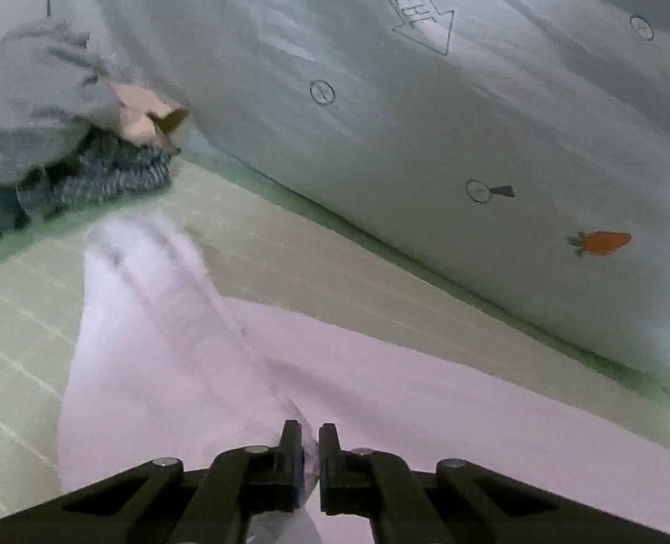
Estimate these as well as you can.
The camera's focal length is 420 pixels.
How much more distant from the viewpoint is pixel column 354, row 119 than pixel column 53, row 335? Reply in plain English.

Roughly 13.3 cm farther from the camera.

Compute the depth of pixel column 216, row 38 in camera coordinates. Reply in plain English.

I'd say 42.6 cm.

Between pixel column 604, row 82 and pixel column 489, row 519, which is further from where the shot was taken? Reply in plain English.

Looks like pixel column 604, row 82.

